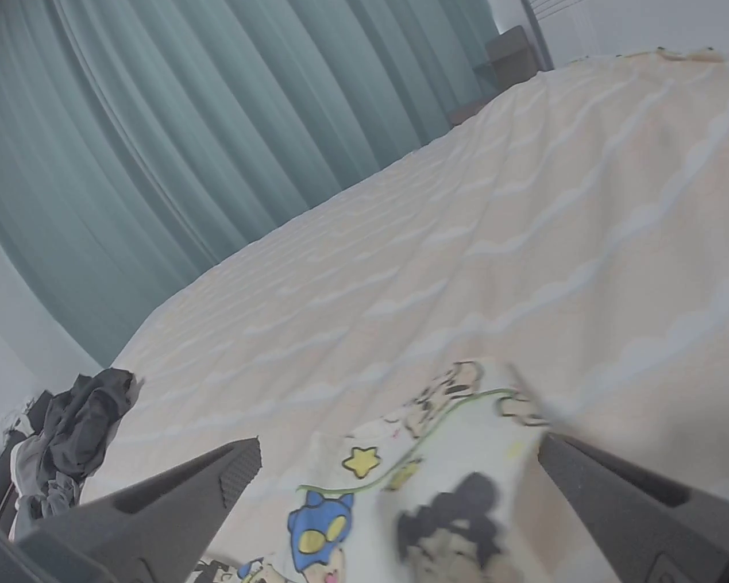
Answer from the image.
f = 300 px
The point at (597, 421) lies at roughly 10 cm from the camera.
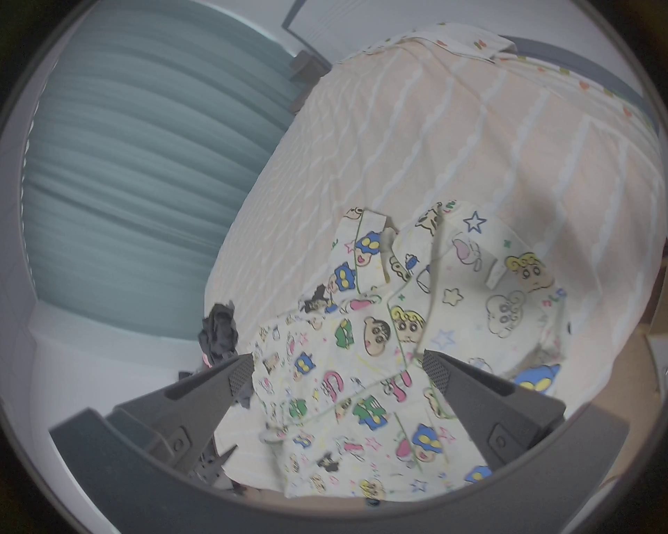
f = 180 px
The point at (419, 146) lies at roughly 24 cm from the camera.
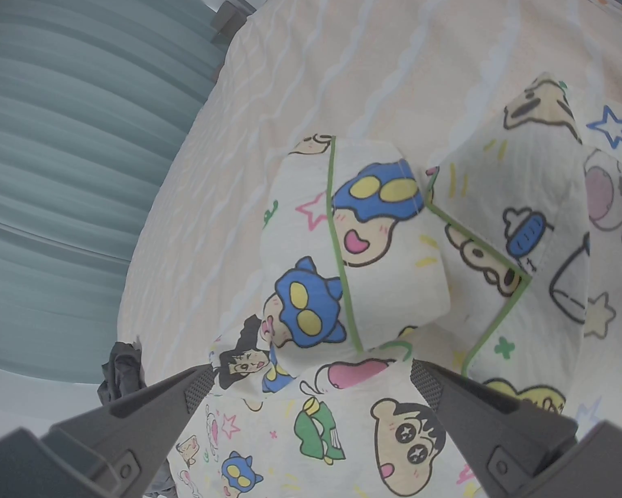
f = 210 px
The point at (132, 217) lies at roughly 112 cm from the camera.
